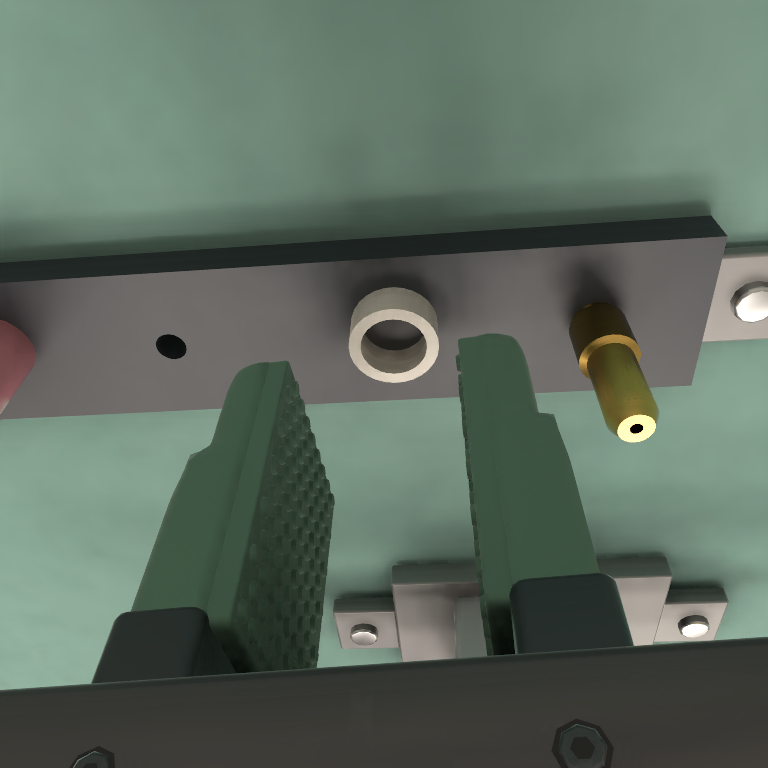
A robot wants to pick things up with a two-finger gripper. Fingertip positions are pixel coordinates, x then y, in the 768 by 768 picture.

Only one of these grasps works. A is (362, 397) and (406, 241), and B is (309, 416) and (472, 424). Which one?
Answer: A

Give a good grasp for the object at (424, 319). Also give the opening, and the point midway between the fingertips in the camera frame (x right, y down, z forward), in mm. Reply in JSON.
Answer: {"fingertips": [[302, 325], [483, 330]], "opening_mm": 41, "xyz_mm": [2, -13, 158]}

